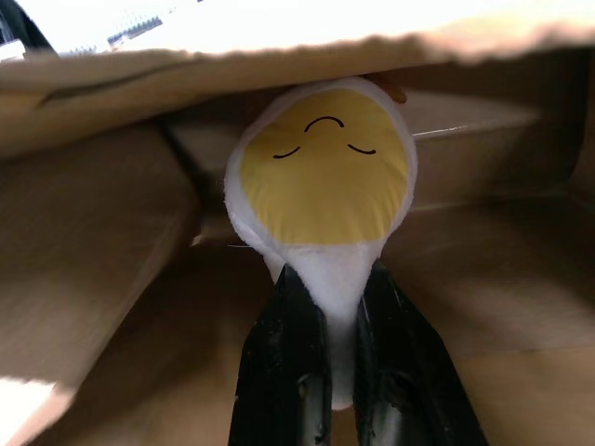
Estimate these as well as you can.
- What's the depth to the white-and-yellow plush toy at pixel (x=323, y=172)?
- 3.2 inches
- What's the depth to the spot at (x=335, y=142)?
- 3.4 inches
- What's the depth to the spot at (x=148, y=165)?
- 6.6 inches
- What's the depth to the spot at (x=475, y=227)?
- 7.4 inches
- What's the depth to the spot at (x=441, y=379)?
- 2.4 inches
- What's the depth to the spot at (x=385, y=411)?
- 2.5 inches
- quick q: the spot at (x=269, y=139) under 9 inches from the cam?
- yes
